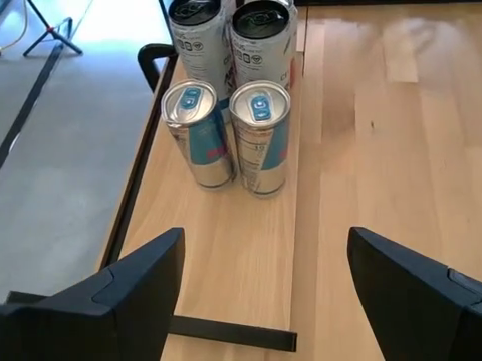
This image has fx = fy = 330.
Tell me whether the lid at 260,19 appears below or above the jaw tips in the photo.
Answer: In the photo, the lid at 260,19 is above the jaw tips.
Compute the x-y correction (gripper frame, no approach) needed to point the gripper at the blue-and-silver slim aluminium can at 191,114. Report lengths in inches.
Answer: Approximately 1.9 inches to the left and 0.6 inches up.
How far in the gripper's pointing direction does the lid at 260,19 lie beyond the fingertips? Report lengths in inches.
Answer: Around 9.4 inches forward.
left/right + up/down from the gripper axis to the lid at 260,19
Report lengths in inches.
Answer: Aligning the claw with the lid at 260,19 in the end effector's frame takes 0.6 inches to the right and 3.8 inches up.
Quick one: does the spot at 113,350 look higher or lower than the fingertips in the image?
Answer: In the image, the spot at 113,350 appears lower than the fingertips.
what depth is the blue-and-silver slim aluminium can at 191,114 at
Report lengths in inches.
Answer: Maybe 11.3 inches.
